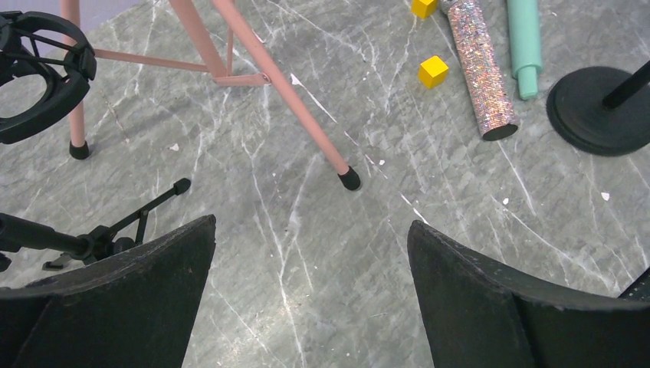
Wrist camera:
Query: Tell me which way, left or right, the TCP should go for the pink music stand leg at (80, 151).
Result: left
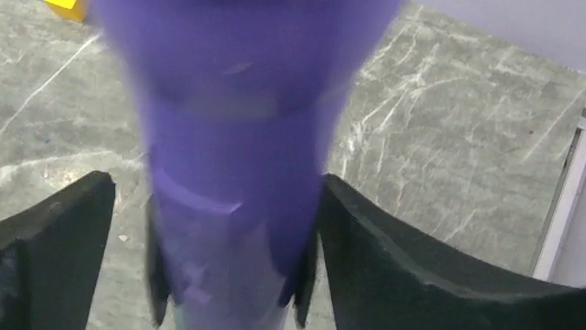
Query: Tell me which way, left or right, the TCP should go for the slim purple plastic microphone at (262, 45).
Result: right
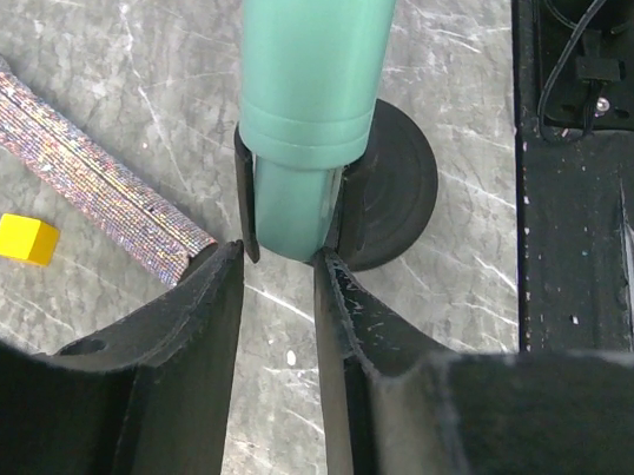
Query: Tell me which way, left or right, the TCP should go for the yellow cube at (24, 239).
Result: left
